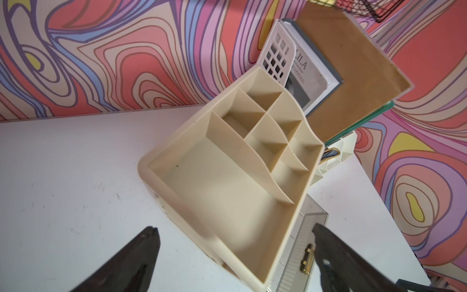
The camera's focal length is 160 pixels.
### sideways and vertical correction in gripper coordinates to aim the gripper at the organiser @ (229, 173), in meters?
Go 0.006m to the left and 0.039m down.

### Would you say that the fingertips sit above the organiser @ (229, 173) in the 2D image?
No.

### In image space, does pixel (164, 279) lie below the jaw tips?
Yes.

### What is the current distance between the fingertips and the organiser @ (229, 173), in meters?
0.116m in a straight line.

